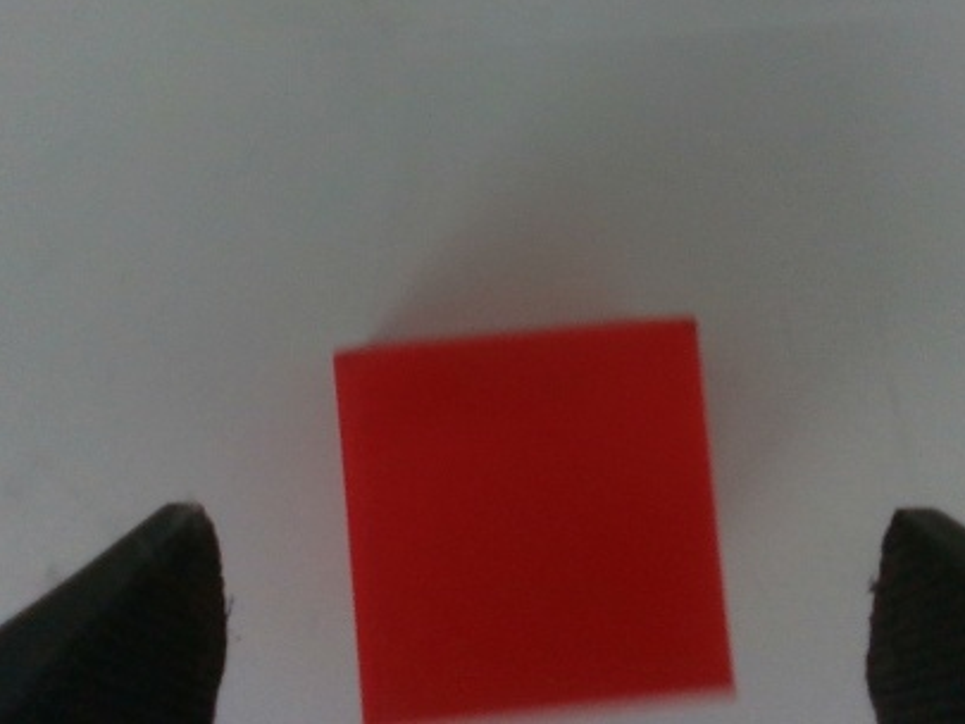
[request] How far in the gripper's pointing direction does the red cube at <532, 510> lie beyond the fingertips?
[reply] 1.9 centimetres
